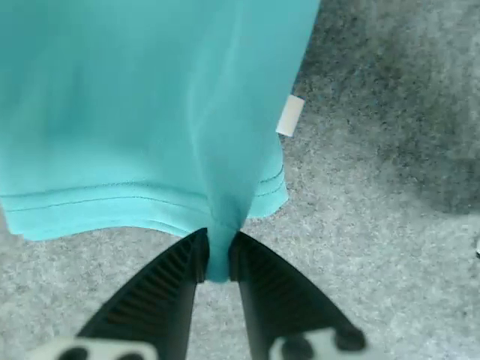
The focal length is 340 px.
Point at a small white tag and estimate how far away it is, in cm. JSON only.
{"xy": [290, 115], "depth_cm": 16.9}
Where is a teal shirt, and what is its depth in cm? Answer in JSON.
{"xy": [136, 98], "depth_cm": 14.6}
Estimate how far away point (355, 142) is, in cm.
17.9
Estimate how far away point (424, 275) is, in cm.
22.0
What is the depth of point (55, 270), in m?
0.190
